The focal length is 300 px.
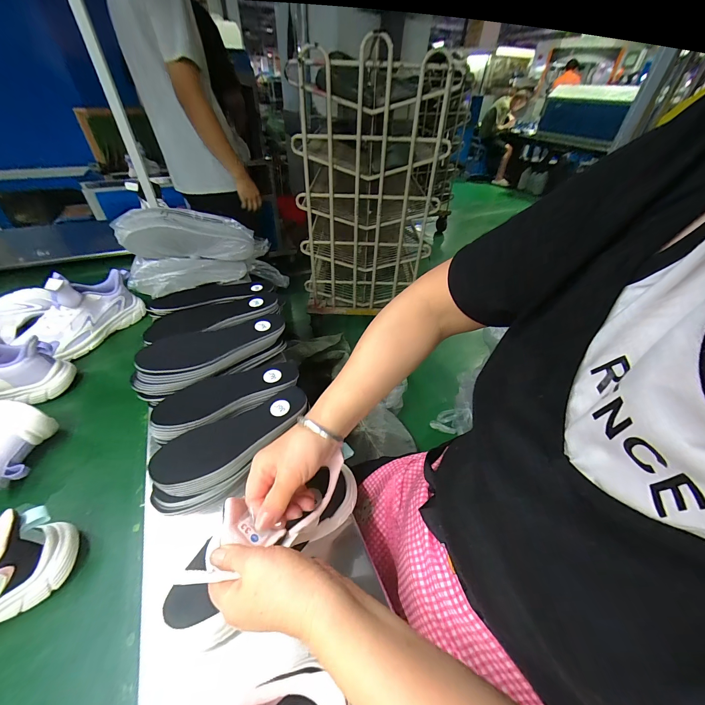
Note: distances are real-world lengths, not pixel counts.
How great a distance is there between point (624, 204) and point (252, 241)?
2.492 feet

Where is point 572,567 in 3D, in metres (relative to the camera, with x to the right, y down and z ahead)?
(0.111, 0.108, 0.153)

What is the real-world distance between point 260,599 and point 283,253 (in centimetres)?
274.6

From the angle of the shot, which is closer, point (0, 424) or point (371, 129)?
point (0, 424)

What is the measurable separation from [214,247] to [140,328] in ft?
0.83

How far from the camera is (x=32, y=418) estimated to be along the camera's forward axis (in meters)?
0.45

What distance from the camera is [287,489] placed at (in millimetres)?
275

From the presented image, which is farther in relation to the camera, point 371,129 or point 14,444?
point 371,129

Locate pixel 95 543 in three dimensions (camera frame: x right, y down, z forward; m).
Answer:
(-0.320, 0.239, 0.378)

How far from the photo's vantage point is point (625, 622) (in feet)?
0.42

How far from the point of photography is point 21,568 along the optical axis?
31.4 centimetres

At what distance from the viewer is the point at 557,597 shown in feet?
0.52

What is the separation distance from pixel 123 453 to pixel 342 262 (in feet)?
4.45

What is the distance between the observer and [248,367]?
55.3cm

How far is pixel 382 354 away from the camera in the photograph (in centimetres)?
29.8

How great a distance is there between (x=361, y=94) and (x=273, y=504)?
4.576ft

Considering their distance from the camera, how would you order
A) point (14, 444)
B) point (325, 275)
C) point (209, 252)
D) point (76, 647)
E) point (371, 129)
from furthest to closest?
point (325, 275) > point (371, 129) > point (209, 252) > point (14, 444) > point (76, 647)

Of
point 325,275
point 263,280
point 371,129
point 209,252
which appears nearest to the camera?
point 209,252

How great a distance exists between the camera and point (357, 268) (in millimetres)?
1620

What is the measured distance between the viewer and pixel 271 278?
2.958 feet

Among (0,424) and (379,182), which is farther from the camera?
(379,182)

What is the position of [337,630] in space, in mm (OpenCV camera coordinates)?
(-9, 180, 196)

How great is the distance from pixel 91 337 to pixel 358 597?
0.73 m
